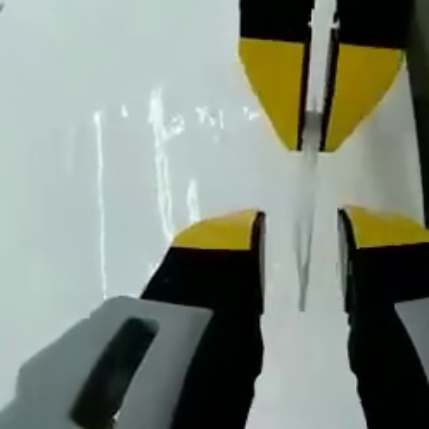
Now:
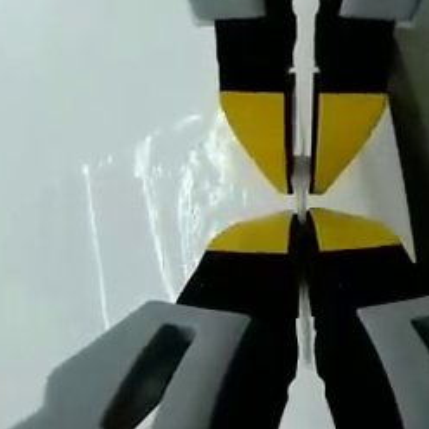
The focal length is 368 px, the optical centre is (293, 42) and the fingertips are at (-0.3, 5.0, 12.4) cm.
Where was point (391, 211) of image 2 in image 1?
[410, 207]
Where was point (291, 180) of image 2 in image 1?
[301, 136]
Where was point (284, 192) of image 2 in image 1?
[293, 149]
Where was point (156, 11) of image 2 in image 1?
out of view
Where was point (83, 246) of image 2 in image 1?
[87, 204]
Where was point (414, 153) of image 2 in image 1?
out of view
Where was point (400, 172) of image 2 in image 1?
[415, 161]
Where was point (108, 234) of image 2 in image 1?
[113, 192]
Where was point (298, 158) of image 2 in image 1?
[310, 113]
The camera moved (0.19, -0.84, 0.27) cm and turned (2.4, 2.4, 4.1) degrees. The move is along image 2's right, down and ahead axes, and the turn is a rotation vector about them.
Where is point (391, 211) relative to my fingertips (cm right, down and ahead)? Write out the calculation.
In image 1: (410, 207)
Lens distortion: too large to triangulate
Depth by eye: about 16.6 cm
Right of the camera: about 4.9 cm
Down from the camera: about 8.5 cm
From the fingertips = (right, down, depth) - fingertips = (4.9, 8.5, 16.6) - (-0.3, 5.0, 12.4) = (5.2, 3.5, 4.2) cm
Between the fingers? no
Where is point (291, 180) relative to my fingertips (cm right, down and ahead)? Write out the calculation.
In image 1: (301, 136)
Lens distortion: too large to triangulate
Depth by eye: about 13.3 cm
Right of the camera: about -0.1 cm
Down from the camera: about 5.2 cm
From the fingertips = (right, down, depth) - fingertips = (-0.1, 5.2, 13.3) - (-0.3, 5.0, 12.4) = (0.2, 0.2, 0.9) cm
Between the fingers? maybe
